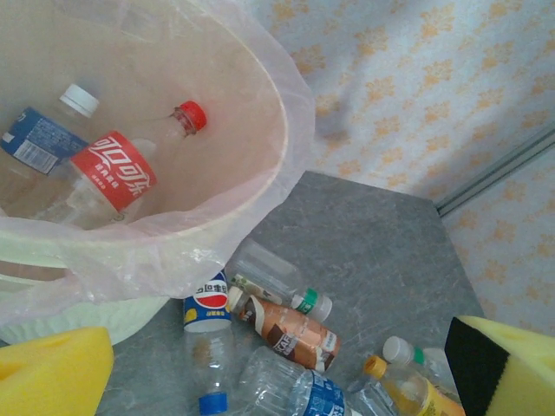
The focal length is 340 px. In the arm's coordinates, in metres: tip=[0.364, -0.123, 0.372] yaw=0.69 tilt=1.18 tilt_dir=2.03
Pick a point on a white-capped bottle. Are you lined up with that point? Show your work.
White-capped bottle: pixel (258, 272)
Spot straight below the gripper: below the image
Error right in the image ≈ 0.134 m
Error up in the image ≈ 0.193 m
Image right, in the arm's axes = (cos(yaw), sin(yaw)) = (cos(0.69), sin(0.69)) = (0.771, 0.637)
Image up, in the arm's axes = (-sin(yaw), cos(yaw)) = (-0.637, 0.771)
Move = error right × image right + error up × image up = 0.134 × (0.771, 0.637) + 0.193 × (-0.637, 0.771) = (-0.020, 0.234) m
Target = tip + move = (0.364, -0.123) + (-0.020, 0.234) = (0.344, 0.111) m
Length of the move = √((-0.020)² + 0.234²) = 0.235 m
Lined up (within 0.02 m)? 0.235 ≥ 0.02, so no
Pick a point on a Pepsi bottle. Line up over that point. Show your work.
Pepsi bottle: pixel (206, 316)
Spot straight below the gripper: below the image
Error right in the image ≈ 0.068 m
Error up in the image ≈ 0.118 m
Image right, in the arm's axes = (cos(yaw), sin(yaw)) = (cos(0.69), sin(0.69)) = (0.771, 0.637)
Image up, in the arm's axes = (-sin(yaw), cos(yaw)) = (-0.637, 0.771)
Move = error right × image right + error up × image up = 0.068 × (0.771, 0.637) + 0.118 × (-0.637, 0.771) = (-0.023, 0.134) m
Target = tip + move = (0.364, -0.123) + (-0.023, 0.134) = (0.341, 0.011) m
Length of the move = √((-0.023)² + 0.134²) = 0.136 m
Lined up already (within 0.02 m)? 0.136 ≥ 0.02, so no
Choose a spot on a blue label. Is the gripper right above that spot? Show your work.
Blue label: pixel (35, 140)
Spot straight below the gripper: below the image
Error right in the image ≈ -0.144 m
Error up in the image ≈ 0.212 m
Image right, in the arm's axes = (cos(yaw), sin(yaw)) = (cos(0.69), sin(0.69)) = (0.771, 0.637)
Image up, in the arm's axes = (-sin(yaw), cos(yaw)) = (-0.637, 0.771)
Move = error right × image right + error up × image up = -0.144 × (0.771, 0.637) + 0.212 × (-0.637, 0.771) = (-0.246, 0.072) m
Target = tip + move = (0.364, -0.123) + (-0.246, 0.072) = (0.118, -0.051) m
Length of the move = √((-0.246)² + 0.072²) = 0.256 m
Lined up (within 0.02 m)? 0.256 ≥ 0.02, so no
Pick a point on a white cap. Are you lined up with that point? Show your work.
White cap: pixel (75, 97)
Spot straight below the gripper: below the image
Error right in the image ≈ -0.127 m
Error up in the image ≈ 0.261 m
Image right, in the arm's axes = (cos(yaw), sin(yaw)) = (cos(0.69), sin(0.69)) = (0.771, 0.637)
Image up, in the arm's axes = (-sin(yaw), cos(yaw)) = (-0.637, 0.771)
Move = error right × image right + error up × image up = -0.127 × (0.771, 0.637) + 0.261 × (-0.637, 0.771) = (-0.264, 0.120) m
Target = tip + move = (0.364, -0.123) + (-0.264, 0.120) = (0.100, -0.003) m
Length of the move = √((-0.264)² + 0.120²) = 0.290 m
Lined up (within 0.02 m)? 0.290 ≥ 0.02, so no
